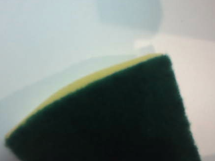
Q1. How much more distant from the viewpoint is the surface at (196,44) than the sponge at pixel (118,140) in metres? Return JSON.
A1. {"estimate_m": 0.043}

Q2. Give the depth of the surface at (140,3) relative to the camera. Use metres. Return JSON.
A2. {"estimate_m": 0.116}

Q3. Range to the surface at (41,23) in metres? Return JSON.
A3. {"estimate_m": 0.103}

